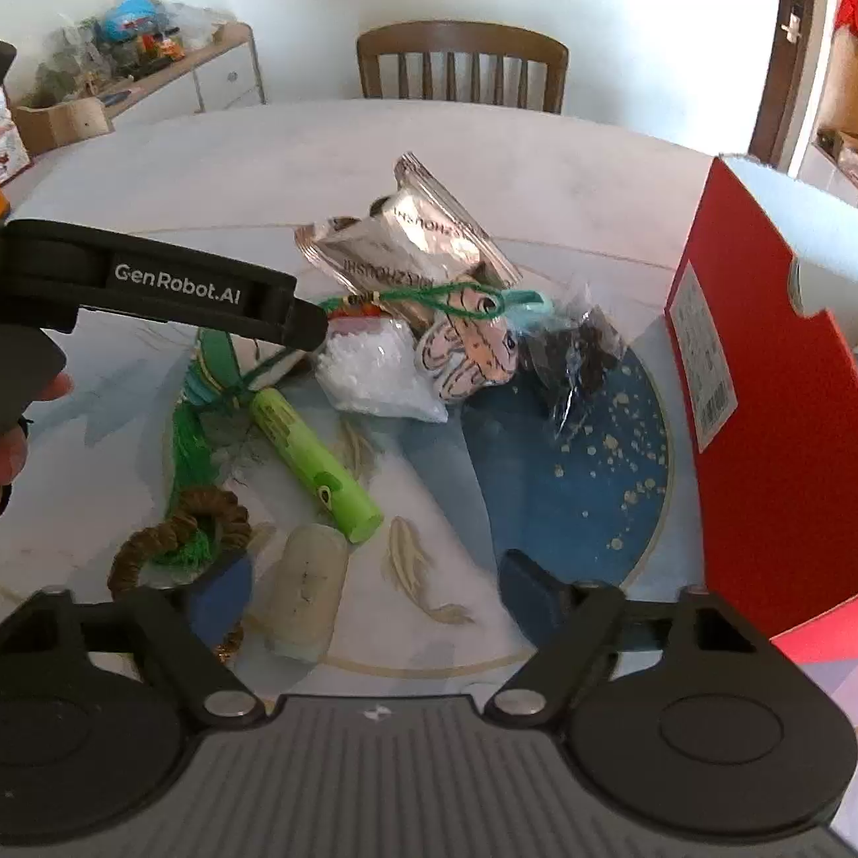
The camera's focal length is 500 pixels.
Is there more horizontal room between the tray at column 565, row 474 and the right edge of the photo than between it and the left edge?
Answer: No.
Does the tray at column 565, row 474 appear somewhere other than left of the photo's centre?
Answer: Yes.
